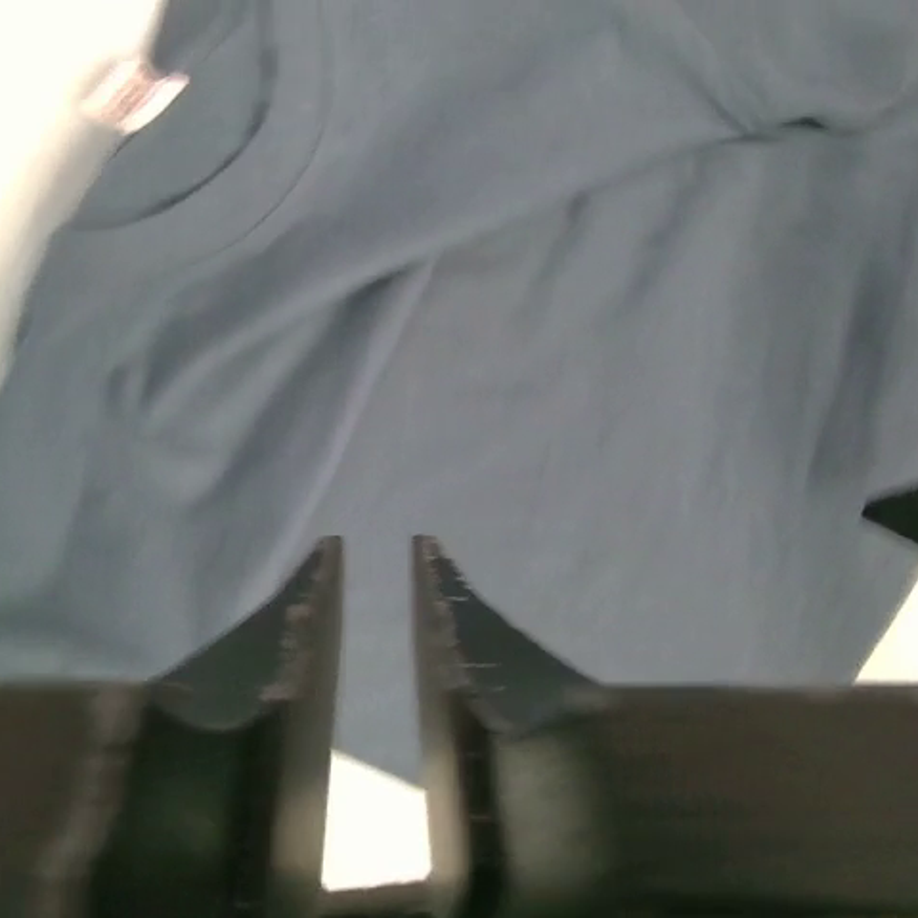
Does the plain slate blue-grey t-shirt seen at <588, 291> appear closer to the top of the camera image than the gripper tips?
yes
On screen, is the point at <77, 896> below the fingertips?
yes
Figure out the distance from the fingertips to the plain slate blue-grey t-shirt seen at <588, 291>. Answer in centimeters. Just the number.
25.8
